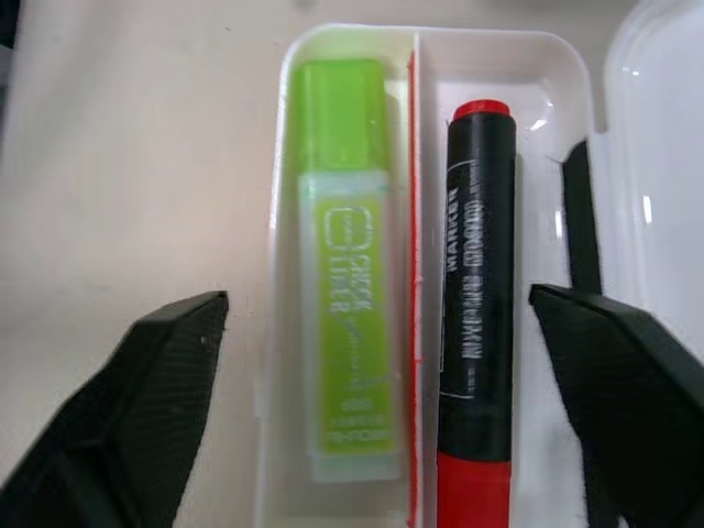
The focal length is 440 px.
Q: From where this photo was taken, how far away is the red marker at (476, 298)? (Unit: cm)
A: It's roughly 11.7 centimeters from the lens.
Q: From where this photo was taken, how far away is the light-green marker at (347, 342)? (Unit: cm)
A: It's roughly 11.6 centimeters from the lens.
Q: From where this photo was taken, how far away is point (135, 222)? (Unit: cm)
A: It's roughly 13.7 centimeters from the lens.
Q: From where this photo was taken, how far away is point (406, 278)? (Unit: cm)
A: It's roughly 13.4 centimeters from the lens.
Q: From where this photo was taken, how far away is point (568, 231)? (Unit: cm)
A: It's roughly 13.3 centimeters from the lens.
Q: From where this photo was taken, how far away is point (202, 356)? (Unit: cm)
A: It's roughly 8.5 centimeters from the lens.
